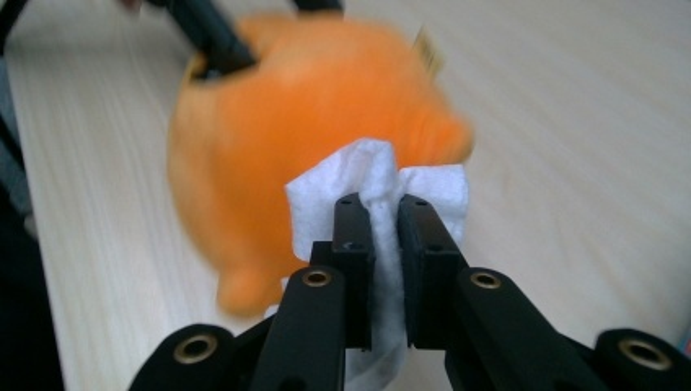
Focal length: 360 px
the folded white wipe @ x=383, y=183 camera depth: 9.8 cm.
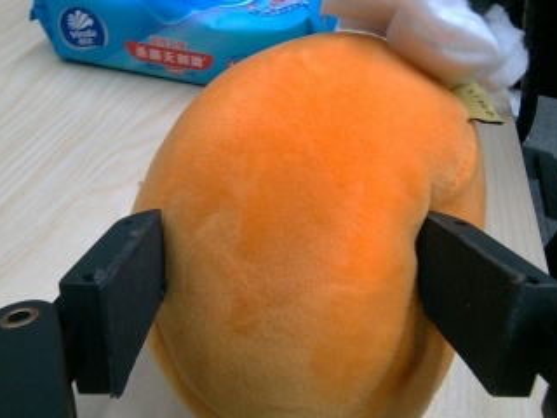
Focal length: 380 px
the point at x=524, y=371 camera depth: 7.0 cm.
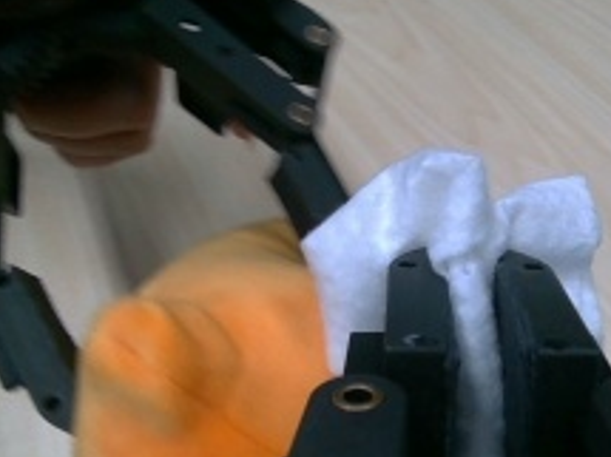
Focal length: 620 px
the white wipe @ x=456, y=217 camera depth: 10.1 cm.
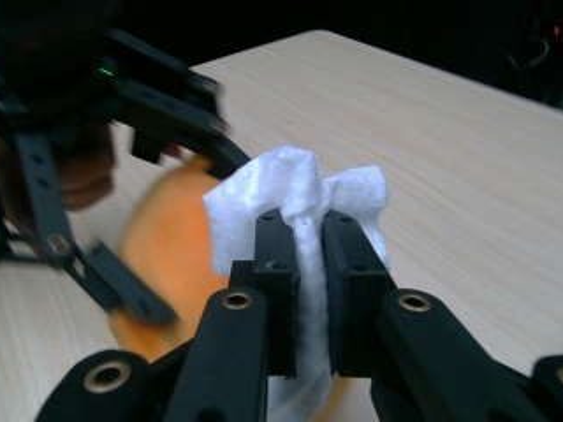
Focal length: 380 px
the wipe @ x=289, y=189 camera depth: 10.4 cm.
